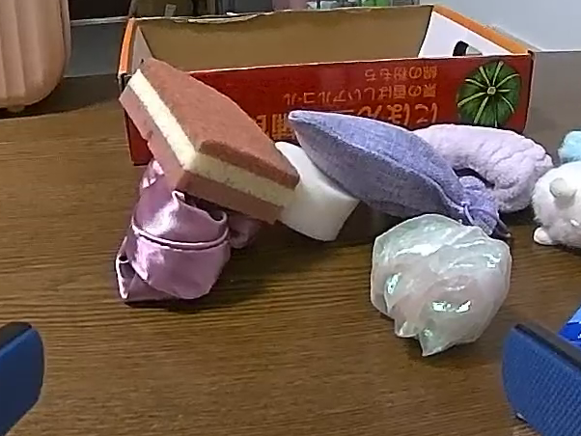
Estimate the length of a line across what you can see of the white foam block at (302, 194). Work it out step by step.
Actual span ≈ 3.5 cm
Edges: (280, 219), (322, 173)
Span in the image = √((322 − 280)² + (219 − 173)²) = 62 px
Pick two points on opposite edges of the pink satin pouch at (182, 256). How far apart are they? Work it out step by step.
Actual span ≈ 5.1 cm
Edges: (129, 226), (218, 276)
Span in the image = √((218 − 129)² + (276 − 226)²) = 102 px
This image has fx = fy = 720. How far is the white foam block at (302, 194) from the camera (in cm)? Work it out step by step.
Depth = focal length × actual span ÷ span in the image = 720 × 3.5 ÷ 62 = 40.6 cm
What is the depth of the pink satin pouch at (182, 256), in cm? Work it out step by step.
Depth = focal length × actual span ÷ span in the image = 720 × 5.1 ÷ 102 = 36.0 cm
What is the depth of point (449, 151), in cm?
45.1
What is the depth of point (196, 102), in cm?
38.7
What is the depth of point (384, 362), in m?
0.32
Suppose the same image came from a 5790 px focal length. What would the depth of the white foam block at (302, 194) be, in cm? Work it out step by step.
Depth = focal length × actual span ÷ span in the image = 5790 × 3.5 ÷ 62 = 326.9 cm
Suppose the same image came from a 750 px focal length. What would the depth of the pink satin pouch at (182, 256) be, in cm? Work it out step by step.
Depth = focal length × actual span ÷ span in the image = 750 × 5.1 ÷ 102 = 37.5 cm
